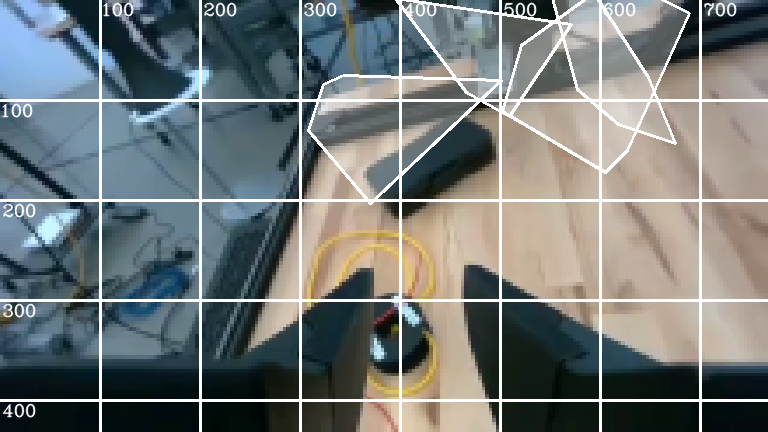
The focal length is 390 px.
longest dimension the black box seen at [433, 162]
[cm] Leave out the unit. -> 16.0
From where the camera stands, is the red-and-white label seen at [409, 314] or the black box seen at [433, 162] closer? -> red-and-white label
